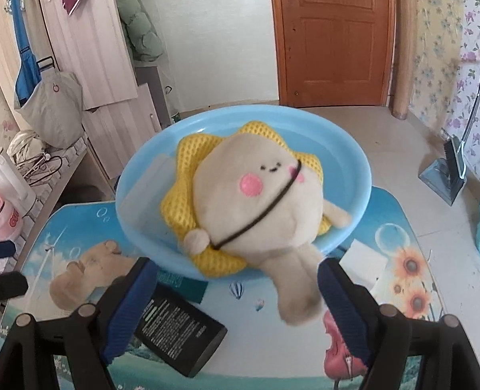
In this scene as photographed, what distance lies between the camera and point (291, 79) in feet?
4.922

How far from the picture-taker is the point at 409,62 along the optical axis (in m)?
1.185

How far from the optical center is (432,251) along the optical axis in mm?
753

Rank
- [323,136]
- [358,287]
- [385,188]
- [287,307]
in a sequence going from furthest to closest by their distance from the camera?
[385,188] → [323,136] → [287,307] → [358,287]

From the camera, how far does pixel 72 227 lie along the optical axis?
32.8cm

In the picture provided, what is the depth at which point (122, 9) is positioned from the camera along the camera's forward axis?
80.3 cm

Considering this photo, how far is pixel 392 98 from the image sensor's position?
1516 mm

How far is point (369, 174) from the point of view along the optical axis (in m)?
0.198

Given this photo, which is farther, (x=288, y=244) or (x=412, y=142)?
(x=412, y=142)

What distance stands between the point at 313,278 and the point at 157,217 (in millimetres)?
122

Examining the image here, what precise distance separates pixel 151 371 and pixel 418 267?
0.991 ft

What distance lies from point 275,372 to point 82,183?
4.005 ft

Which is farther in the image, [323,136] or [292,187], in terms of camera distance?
[323,136]

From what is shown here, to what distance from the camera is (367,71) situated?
56.44 inches

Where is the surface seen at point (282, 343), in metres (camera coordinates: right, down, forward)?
(0.038, 0.134, 0.190)

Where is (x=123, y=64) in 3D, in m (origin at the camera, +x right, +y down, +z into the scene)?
(-0.415, -0.466, 0.715)

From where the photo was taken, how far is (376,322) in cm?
6.4

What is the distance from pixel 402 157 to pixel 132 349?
148.2cm

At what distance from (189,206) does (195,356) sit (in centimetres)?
13.1

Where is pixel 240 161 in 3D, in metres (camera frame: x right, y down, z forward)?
(0.000, -0.018, 0.127)

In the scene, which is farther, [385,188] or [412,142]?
[412,142]

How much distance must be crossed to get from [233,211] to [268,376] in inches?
6.25

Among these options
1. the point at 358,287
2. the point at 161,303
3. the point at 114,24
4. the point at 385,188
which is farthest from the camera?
the point at 385,188
